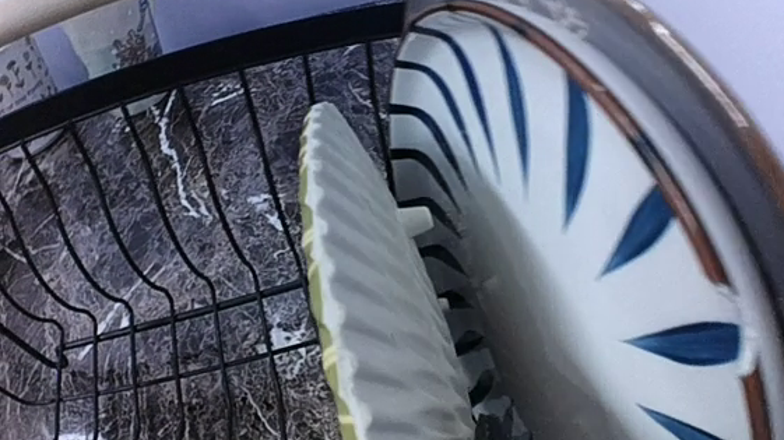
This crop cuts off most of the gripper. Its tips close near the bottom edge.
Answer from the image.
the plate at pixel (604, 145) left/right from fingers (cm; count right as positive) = 3
